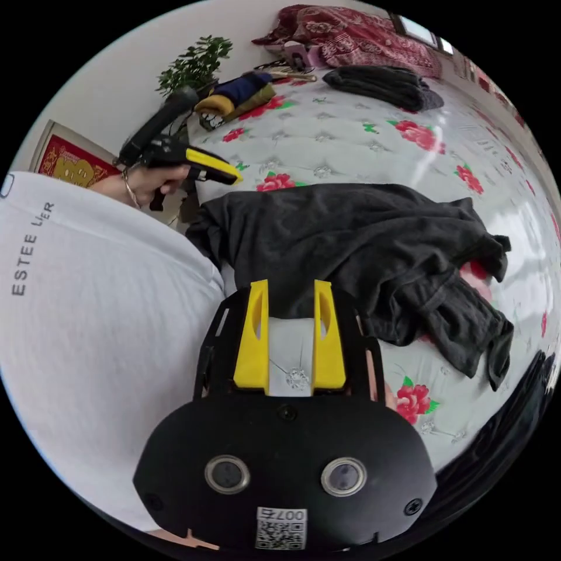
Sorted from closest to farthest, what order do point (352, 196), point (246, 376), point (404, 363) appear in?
point (246, 376) < point (404, 363) < point (352, 196)

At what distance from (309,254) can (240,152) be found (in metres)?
0.407

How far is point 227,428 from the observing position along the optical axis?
39 millimetres

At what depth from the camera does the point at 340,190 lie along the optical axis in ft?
0.886

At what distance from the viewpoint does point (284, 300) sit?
25.9cm

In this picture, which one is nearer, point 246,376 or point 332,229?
point 246,376

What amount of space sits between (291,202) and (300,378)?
1.035 ft

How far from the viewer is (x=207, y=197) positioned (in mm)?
377

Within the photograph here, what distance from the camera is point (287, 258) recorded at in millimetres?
268

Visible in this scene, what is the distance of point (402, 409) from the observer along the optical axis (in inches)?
7.16

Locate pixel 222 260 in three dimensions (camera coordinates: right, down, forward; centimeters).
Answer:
(-11.6, -5.2, 30.9)

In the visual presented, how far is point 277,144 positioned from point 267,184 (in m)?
0.162

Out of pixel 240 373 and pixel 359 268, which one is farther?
pixel 359 268

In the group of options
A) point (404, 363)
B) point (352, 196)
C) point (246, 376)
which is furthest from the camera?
point (352, 196)

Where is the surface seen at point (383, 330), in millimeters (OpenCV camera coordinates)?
(157, 67, 218)

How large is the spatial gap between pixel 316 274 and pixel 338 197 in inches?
6.24

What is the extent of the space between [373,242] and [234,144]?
529 mm

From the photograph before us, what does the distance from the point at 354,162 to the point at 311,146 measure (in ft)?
0.414

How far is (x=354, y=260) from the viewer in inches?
9.59

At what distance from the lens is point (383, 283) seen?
0.730 feet

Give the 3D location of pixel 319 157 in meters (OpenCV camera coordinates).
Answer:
(0.088, -0.295, 0.301)

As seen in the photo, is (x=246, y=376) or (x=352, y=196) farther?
(x=352, y=196)

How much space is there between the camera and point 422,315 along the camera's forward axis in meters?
0.197
